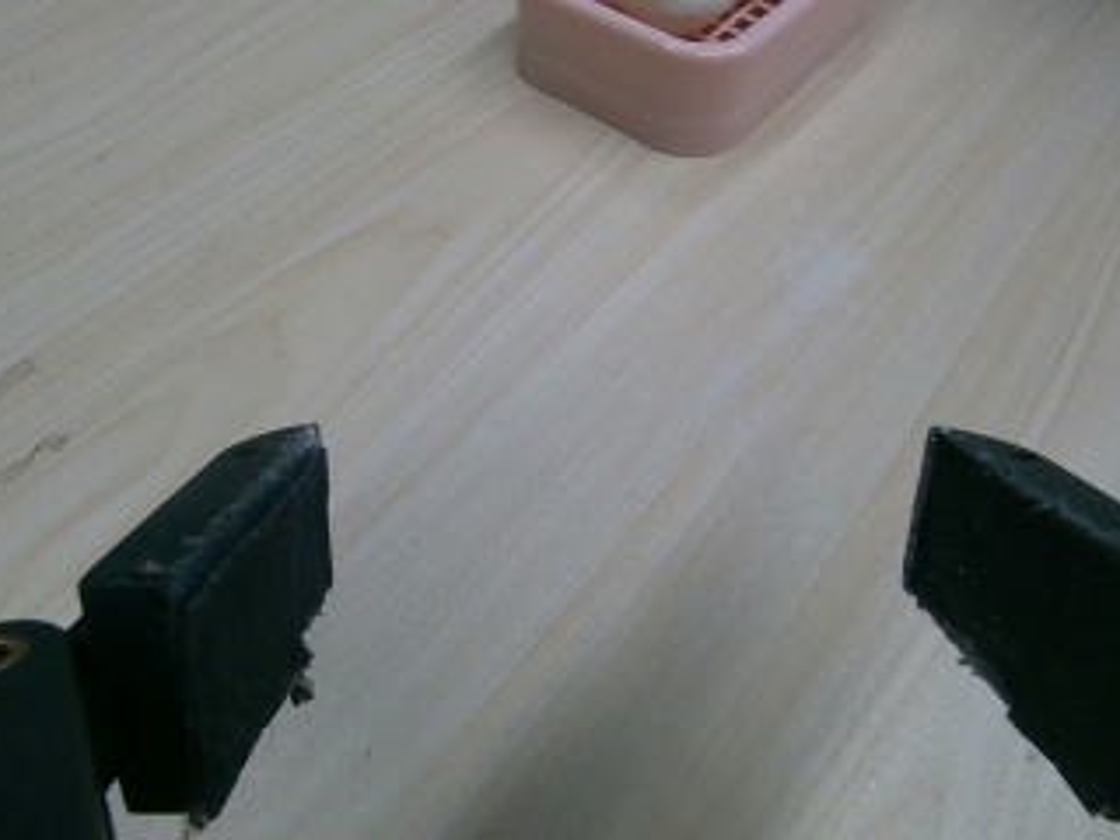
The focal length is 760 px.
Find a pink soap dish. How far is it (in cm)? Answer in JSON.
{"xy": [684, 89], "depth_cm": 22.5}
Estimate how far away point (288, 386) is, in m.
0.197
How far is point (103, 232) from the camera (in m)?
0.223
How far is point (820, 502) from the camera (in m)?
0.182
